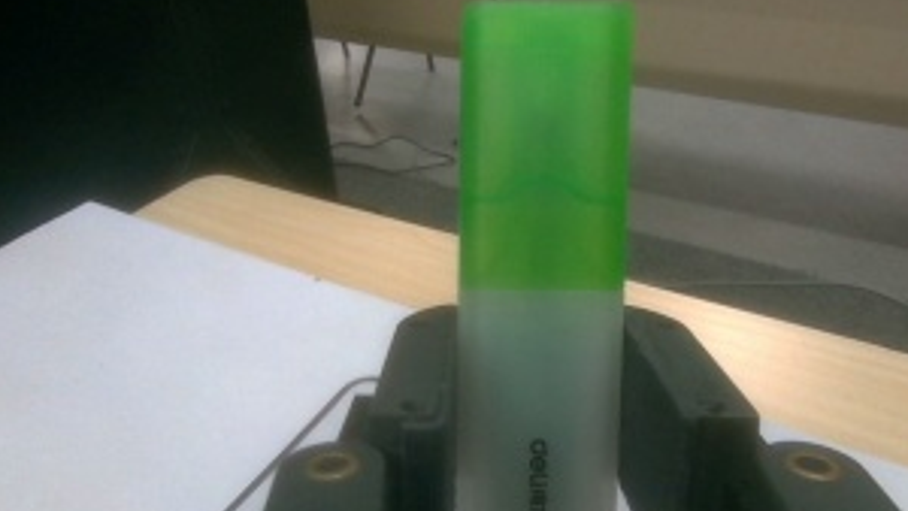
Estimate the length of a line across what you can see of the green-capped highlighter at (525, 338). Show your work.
Actual span ≈ 1.9 cm
Edges: (462, 337), (622, 341)
Span in the image = √((622 - 462)² + (341 - 337)²) = 160 px
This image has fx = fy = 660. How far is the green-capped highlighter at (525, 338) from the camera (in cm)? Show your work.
Depth = focal length × actual span / span in the image = 660 × 1.9 / 160 = 7.8 cm
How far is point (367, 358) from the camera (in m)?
0.312
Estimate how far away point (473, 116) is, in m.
0.077
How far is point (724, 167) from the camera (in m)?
1.882
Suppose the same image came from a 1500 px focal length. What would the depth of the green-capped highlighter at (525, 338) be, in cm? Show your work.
Depth = focal length × actual span / span in the image = 1500 × 1.9 / 160 = 17.8 cm
